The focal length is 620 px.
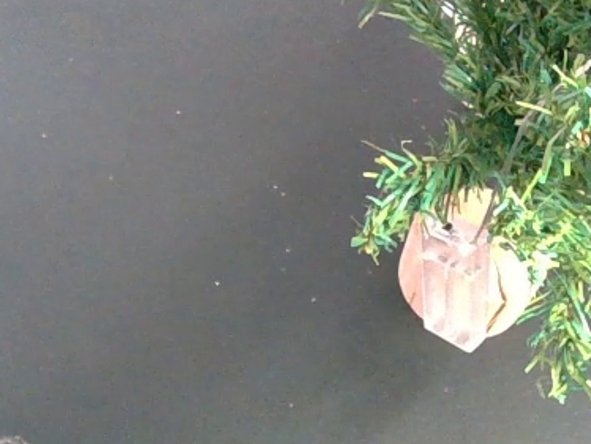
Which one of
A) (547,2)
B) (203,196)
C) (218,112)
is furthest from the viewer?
(218,112)

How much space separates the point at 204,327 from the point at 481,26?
0.866 feet

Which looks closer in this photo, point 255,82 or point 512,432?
point 512,432

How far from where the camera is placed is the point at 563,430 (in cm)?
37.8

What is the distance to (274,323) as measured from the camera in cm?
41.5

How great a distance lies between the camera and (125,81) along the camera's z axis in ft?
1.80

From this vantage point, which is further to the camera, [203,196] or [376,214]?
[203,196]

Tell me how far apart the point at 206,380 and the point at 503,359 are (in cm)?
19.7

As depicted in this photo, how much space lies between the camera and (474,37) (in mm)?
244

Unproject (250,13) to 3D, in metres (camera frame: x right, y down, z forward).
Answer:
(-0.043, -0.202, 0.618)

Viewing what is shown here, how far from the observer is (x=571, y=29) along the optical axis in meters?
0.20

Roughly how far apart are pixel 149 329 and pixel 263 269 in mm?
88

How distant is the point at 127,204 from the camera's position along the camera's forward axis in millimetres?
470

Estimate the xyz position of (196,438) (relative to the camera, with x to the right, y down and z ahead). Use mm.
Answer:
(-59, 129, 367)

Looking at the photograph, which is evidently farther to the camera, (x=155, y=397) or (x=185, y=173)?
(x=185, y=173)

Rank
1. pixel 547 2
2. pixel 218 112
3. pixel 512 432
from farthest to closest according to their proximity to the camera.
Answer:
1. pixel 218 112
2. pixel 512 432
3. pixel 547 2

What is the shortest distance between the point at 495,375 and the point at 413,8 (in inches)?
9.91

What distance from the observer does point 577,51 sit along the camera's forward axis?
0.689 feet

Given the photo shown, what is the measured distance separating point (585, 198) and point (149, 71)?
1.404 ft

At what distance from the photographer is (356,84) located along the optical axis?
563mm

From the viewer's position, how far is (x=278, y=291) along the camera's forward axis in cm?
43.1

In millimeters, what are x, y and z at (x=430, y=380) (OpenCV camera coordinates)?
(88, 103, 395)

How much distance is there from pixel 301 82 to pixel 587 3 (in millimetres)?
378
